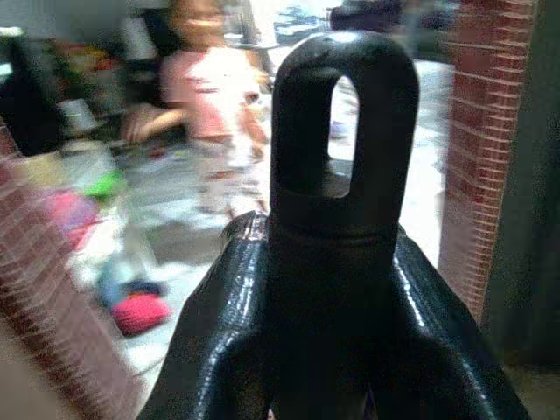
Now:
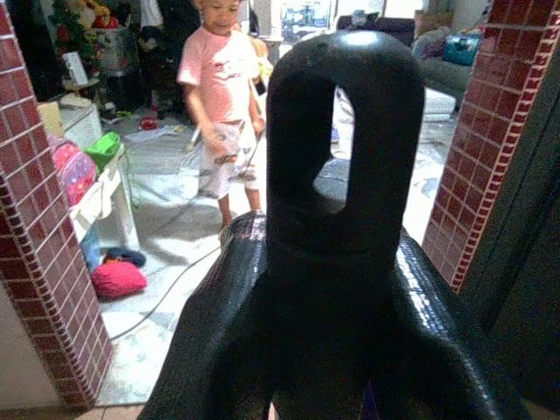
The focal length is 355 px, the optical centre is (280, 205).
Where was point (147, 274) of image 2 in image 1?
[167, 303]
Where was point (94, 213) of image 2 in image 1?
[107, 252]
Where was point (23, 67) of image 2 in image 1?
[3, 128]
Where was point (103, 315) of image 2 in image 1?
[130, 351]
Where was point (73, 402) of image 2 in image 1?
out of view
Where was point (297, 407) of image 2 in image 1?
on the gripper
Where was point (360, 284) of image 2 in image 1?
on the gripper
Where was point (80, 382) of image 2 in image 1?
out of view
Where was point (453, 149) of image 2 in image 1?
[452, 127]
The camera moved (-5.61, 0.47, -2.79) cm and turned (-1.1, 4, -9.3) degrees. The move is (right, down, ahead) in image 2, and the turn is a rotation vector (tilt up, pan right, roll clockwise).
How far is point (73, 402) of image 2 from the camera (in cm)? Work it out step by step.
Match in image 1: out of view, so can't triangulate
Depth ~ 86.5 cm
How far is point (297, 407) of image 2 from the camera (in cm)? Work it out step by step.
Match in image 1: it moves with the camera, so can't triangulate
Depth ~ 7.5 cm
